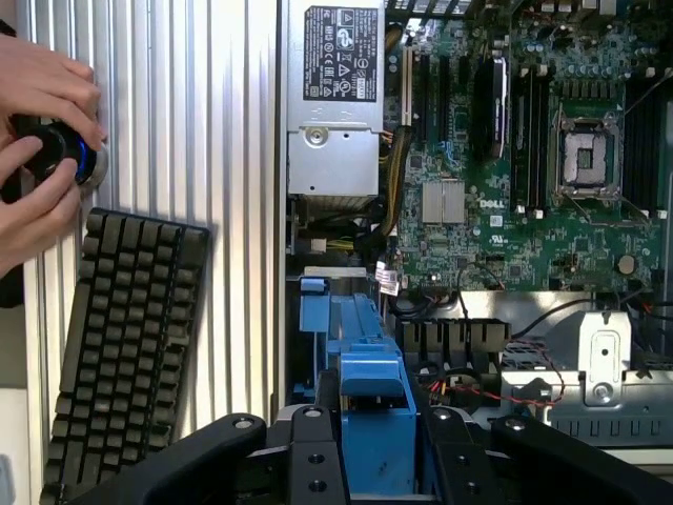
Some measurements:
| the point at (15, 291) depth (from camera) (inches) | 19.0 |
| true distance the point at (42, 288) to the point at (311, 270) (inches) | 13.6 |
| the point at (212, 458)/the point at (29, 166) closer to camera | point at (212, 458) |
